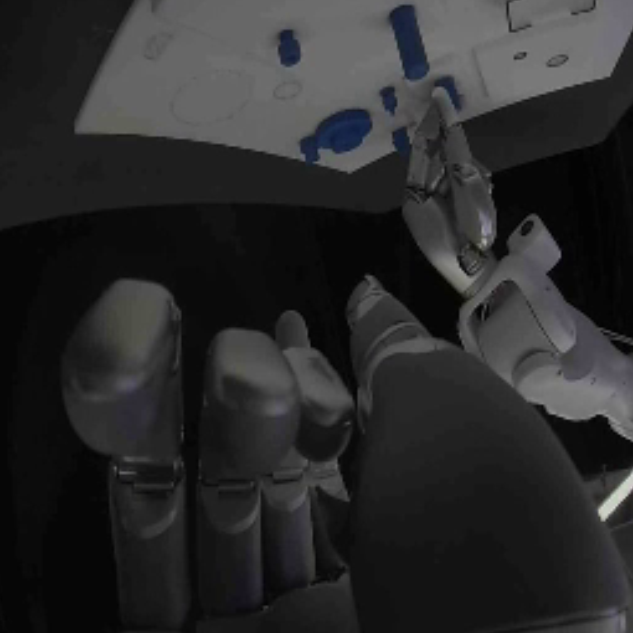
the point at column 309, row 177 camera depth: 19 in
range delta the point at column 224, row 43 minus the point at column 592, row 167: -36 in
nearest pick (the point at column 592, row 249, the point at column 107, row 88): the point at column 107, row 88
